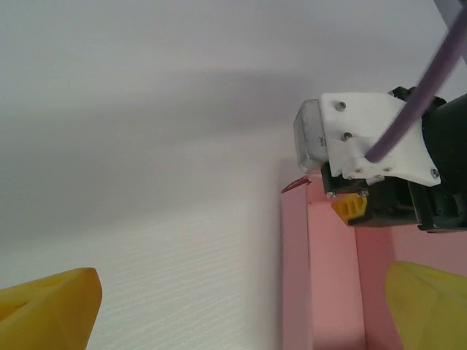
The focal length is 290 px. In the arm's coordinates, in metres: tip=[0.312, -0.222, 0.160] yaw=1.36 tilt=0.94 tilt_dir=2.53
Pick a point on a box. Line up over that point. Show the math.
Box: pixel (328, 277)
Going straight down, the gripper lands at: (145, 284)
Gap right in the picture ~ 0.174 m
Gap up in the picture ~ 0.009 m
Picture right, in the arm's axes = (cos(yaw), sin(yaw)) = (cos(1.36), sin(1.36)) = (0.209, 0.978)
Picture up, in the arm's axes = (-sin(yaw), cos(yaw)) = (-0.978, 0.209)
Move = gap right * picture right + gap up * picture up = 0.174 * (0.209, 0.978) + 0.009 * (-0.978, 0.209) = (0.028, 0.172) m
New position = tip + move = (0.312, -0.222) + (0.028, 0.172) = (0.340, -0.050) m
Distance to move = sqrt(0.028**2 + 0.172**2) = 0.174 m
Lined up before moving (within 0.02 m)? 0.174 >= 0.02, so no
